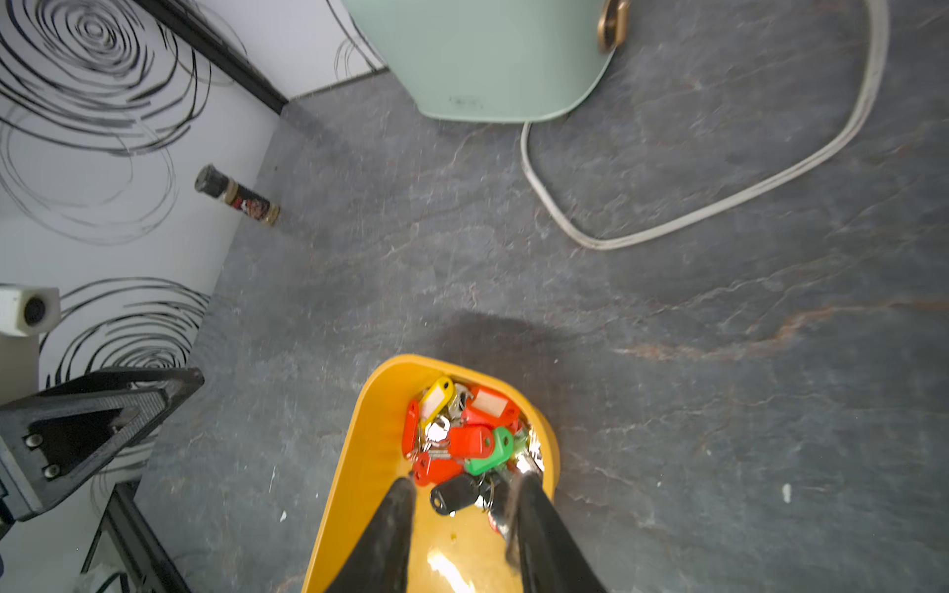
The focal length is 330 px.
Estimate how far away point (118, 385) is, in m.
0.267
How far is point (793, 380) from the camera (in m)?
0.196
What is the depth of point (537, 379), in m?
0.272
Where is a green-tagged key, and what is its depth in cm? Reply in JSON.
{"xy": [476, 466], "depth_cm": 25.6}
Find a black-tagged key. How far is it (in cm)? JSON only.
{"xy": [452, 495], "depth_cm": 26.4}
